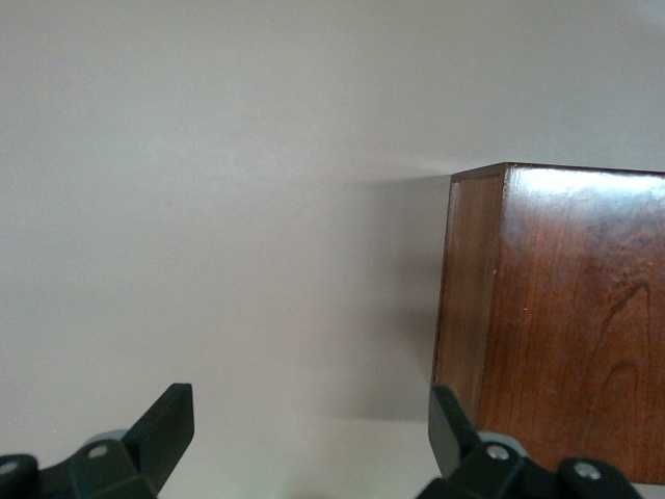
- farther from viewpoint the point at (x=346, y=58) vs the point at (x=634, y=432): the point at (x=346, y=58)
- farther from viewpoint the point at (x=272, y=323) vs the point at (x=485, y=210): the point at (x=272, y=323)
- the point at (x=356, y=87) camera distance: 603 mm
- the point at (x=20, y=104) distance from viewpoint: 613 mm
